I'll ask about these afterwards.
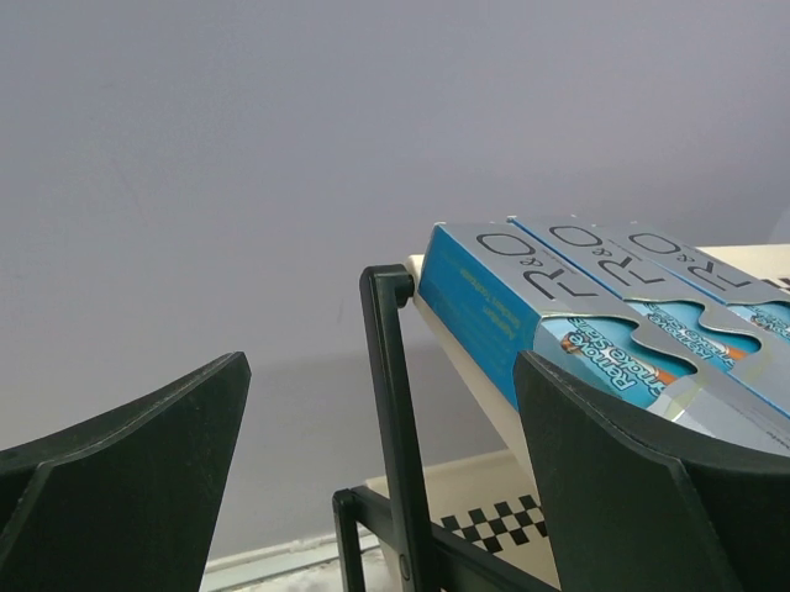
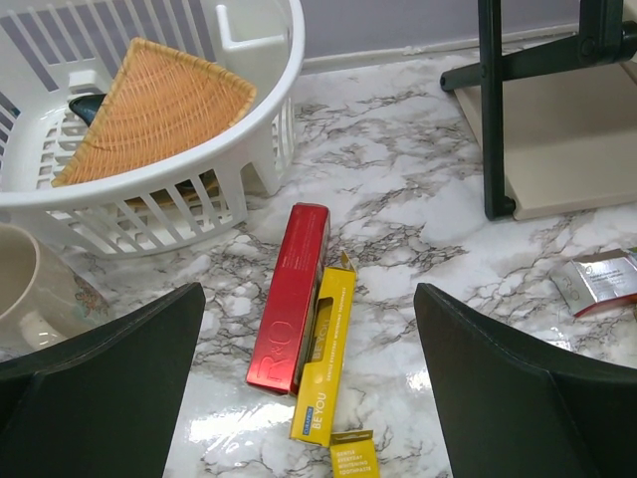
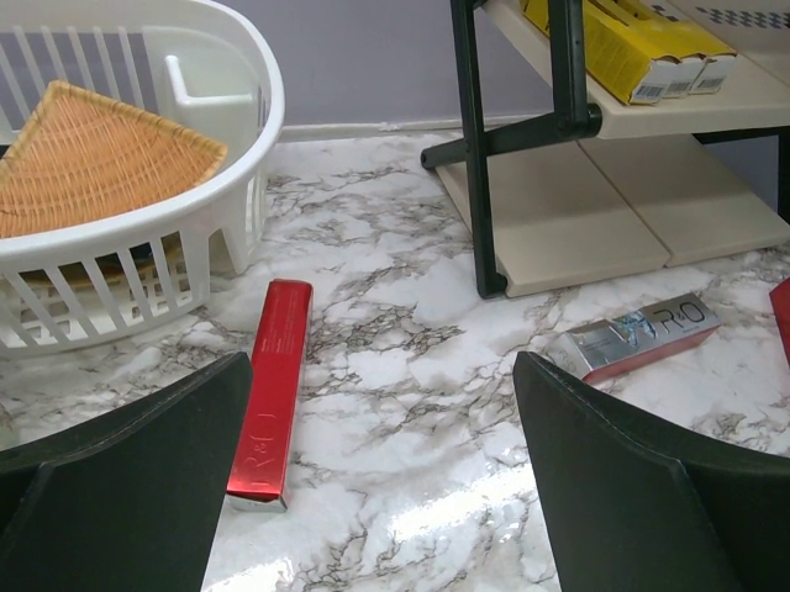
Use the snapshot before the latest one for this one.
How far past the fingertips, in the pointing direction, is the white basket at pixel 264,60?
~39.0cm
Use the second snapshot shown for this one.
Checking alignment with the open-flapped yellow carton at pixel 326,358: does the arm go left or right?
right
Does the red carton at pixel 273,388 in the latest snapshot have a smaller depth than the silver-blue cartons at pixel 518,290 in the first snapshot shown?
no
